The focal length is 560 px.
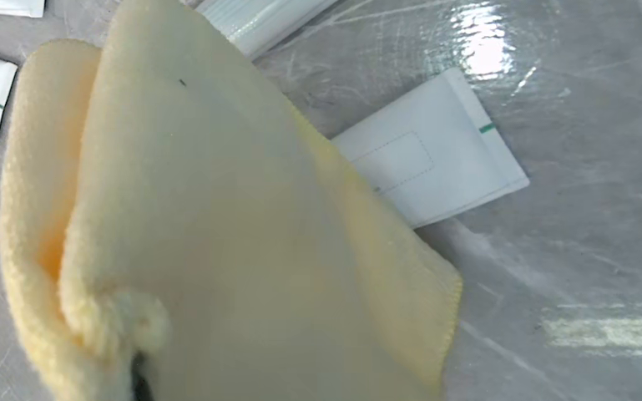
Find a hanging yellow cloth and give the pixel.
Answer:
[240, 247]

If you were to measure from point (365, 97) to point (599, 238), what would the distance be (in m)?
0.094

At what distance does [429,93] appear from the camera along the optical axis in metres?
0.263

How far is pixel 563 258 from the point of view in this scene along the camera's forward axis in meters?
0.268

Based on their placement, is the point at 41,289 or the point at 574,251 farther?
the point at 574,251

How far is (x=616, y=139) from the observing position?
0.854 feet

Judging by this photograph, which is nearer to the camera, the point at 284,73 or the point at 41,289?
the point at 41,289

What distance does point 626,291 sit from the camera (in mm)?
266

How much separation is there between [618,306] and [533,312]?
26 millimetres

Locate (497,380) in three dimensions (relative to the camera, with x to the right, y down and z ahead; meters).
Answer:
(0.061, 0.062, 0.277)

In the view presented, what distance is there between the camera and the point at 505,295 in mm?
273

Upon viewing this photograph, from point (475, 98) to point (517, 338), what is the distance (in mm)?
89

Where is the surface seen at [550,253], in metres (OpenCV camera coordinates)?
(0.081, 0.015, 0.269)

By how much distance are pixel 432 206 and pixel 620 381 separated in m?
0.080

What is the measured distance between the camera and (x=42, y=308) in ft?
0.279

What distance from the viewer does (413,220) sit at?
0.273 meters

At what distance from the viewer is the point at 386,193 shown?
0.894 feet
